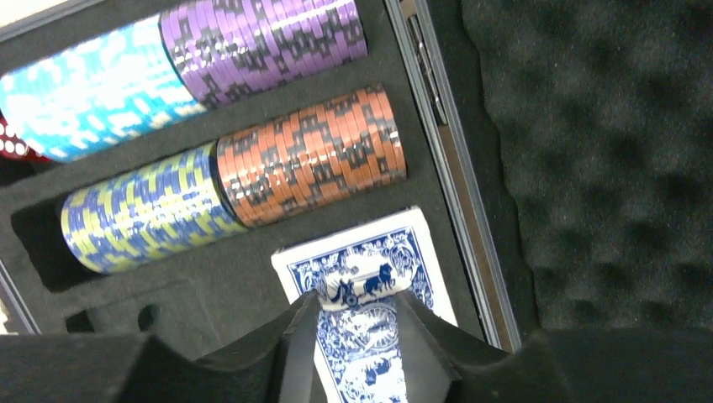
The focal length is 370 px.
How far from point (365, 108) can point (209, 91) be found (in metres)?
0.060

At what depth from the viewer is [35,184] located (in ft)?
0.516

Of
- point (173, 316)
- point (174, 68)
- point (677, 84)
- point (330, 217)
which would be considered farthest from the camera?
point (173, 316)

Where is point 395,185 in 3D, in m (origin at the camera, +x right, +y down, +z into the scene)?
(0.013, -0.009, 0.152)

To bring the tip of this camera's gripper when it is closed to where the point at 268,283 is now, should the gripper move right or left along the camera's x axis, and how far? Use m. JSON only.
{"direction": "left", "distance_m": 0.039}

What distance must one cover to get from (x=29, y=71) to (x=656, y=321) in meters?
0.253

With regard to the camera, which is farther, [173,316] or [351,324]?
[173,316]

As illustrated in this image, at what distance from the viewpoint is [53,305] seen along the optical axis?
0.551ft

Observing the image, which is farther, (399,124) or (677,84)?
(399,124)

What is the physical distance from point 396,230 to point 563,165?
0.068 m

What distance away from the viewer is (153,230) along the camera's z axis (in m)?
0.141

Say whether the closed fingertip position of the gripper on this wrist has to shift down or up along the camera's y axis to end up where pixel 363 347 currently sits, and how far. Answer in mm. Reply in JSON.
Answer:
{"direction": "down", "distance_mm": 25}

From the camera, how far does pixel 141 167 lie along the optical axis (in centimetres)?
15.1

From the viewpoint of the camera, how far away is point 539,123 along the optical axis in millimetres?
136

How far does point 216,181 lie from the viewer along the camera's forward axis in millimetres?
135

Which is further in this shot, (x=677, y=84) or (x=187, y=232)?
(x=187, y=232)

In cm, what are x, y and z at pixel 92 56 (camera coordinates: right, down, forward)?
(-9.8, -5.4, 13.0)

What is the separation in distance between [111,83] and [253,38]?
0.181ft

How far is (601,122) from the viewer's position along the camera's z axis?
124mm

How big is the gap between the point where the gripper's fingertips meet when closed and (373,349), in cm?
2.9

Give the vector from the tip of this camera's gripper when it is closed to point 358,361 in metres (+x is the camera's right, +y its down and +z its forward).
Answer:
(0.000, 0.032, 0.012)

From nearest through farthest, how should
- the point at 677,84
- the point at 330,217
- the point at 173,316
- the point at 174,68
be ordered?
the point at 677,84 → the point at 174,68 → the point at 330,217 → the point at 173,316

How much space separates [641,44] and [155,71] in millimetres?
161

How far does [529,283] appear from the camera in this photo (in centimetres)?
16.0

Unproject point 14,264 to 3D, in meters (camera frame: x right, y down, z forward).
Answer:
(-0.159, 0.026, 0.164)

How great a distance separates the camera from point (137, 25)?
13.0cm

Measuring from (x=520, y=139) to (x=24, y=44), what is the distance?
0.660ft
